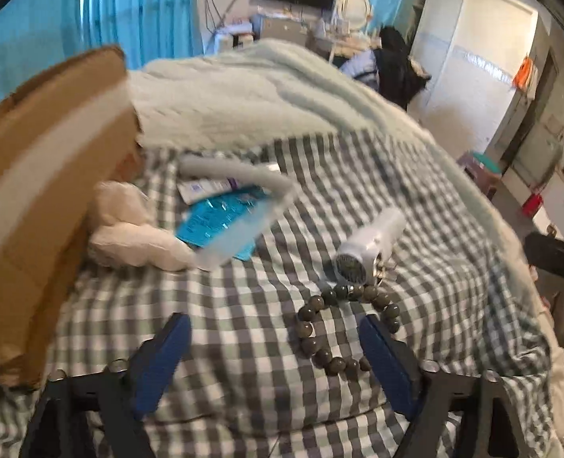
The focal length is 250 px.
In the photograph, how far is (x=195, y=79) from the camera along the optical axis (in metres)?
0.416

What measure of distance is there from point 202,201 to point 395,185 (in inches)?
9.23

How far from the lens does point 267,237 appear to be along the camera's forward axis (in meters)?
0.220

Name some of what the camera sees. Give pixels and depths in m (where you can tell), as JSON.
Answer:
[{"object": "dark bead bracelet", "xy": [346, 324]}, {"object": "white crumpled cloth", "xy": [132, 233], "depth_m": 0.163}, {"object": "blue packet", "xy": [219, 217], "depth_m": 0.227}, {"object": "cardboard box", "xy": [25, 201]}, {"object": "checked cloth", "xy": [243, 336], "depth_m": 0.149}, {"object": "grey tube", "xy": [235, 173], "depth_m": 0.250}]

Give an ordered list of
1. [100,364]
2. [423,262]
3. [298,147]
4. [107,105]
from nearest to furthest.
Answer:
[100,364]
[107,105]
[423,262]
[298,147]

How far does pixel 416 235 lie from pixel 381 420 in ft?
0.641

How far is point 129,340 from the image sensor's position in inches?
4.90

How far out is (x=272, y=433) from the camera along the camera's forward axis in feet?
0.405

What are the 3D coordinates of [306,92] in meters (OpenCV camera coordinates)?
(0.048, -0.268, 0.422)

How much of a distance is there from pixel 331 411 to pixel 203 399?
8.7 cm

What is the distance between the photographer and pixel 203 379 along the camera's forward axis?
127mm

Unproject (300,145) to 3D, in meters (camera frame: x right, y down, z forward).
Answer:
(0.024, -0.107, 0.298)

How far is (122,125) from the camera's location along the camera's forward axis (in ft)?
0.580

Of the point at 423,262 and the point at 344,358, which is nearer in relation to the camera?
the point at 344,358

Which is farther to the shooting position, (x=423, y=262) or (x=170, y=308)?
(x=423, y=262)

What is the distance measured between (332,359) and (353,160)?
249 mm

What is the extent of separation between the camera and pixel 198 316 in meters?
0.148

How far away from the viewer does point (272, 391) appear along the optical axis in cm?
13.2
